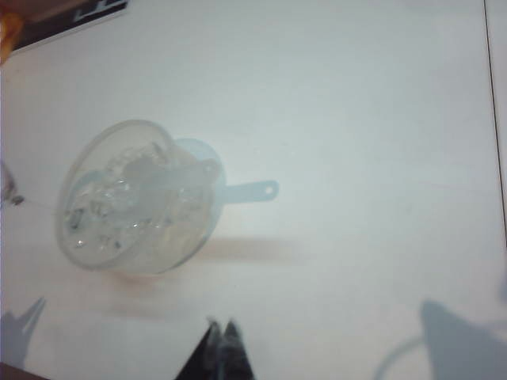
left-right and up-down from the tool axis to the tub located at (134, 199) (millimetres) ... left 115, then down 109
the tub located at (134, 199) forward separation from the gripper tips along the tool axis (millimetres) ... 227
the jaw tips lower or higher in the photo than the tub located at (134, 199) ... lower
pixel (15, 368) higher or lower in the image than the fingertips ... lower
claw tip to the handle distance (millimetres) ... 273
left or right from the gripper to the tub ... left
